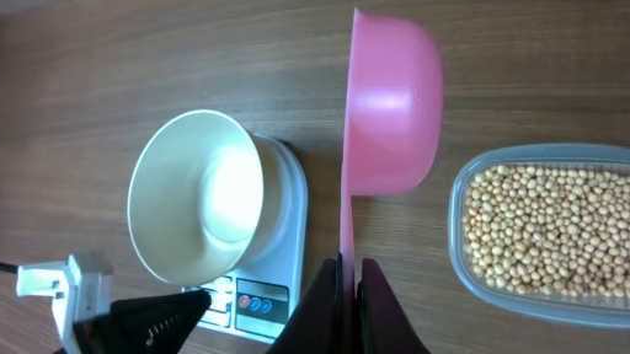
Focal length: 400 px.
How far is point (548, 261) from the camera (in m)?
0.294
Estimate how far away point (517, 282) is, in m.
0.291
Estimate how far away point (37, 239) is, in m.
0.612
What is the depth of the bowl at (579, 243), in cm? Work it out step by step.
Real size ≈ 12.2 cm
Edge pixels: (579, 144), (579, 323)
Size in the image = 323 - 144 = 179 px
Depth = focal length * real size / size in the image = 400 * 12.2 / 179 = 27.3 cm
